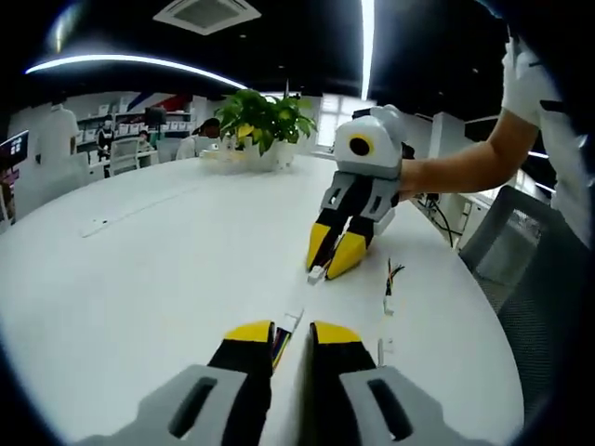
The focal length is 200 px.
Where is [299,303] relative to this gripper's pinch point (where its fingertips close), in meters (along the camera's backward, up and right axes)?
(-0.031, -0.010, 0.006)

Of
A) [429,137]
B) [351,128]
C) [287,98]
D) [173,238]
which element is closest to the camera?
[351,128]

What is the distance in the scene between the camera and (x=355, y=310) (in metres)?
0.152

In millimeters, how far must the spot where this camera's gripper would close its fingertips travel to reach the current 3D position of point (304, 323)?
24

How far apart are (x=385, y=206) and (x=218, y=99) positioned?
7.325m

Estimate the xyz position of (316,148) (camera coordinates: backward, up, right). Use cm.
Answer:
(-521.1, 233.4, 58.3)

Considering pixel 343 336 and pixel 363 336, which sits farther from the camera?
pixel 363 336

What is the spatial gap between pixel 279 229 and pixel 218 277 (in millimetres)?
124

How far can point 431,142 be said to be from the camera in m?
3.976

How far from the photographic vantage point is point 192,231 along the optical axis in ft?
0.786

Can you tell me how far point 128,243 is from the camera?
0.607 ft

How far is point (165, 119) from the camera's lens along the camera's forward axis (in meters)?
3.219

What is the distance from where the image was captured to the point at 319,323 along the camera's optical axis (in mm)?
107

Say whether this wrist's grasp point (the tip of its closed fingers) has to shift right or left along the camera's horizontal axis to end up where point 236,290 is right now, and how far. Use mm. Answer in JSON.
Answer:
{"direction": "left", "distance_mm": 49}

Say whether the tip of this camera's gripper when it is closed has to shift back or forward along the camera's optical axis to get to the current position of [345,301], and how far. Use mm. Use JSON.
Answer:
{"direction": "forward", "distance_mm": 37}

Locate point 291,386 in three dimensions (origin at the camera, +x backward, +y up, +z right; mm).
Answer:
(-89, -91, -3)

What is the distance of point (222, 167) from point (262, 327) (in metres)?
0.629

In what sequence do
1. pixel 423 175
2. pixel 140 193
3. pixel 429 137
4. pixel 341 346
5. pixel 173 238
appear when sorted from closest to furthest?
pixel 341 346 → pixel 173 238 → pixel 423 175 → pixel 140 193 → pixel 429 137

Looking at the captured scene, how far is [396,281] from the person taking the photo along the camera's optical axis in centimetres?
19.3

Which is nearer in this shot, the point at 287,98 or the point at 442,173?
the point at 442,173

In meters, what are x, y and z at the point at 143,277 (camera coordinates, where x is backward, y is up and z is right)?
(-0.145, -0.046, -0.148)

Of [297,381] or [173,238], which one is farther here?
[173,238]

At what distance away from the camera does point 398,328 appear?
0.133m

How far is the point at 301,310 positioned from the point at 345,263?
64 mm

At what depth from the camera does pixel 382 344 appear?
0.391ft

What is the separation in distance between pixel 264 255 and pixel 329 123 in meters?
5.858

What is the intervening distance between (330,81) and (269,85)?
1.900m
